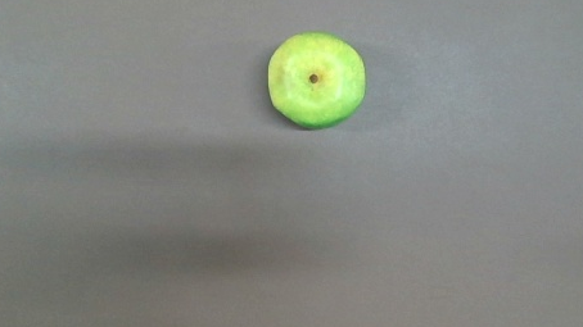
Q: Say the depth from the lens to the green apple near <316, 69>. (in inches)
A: 15.1 in
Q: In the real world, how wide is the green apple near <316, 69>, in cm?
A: 7.6 cm
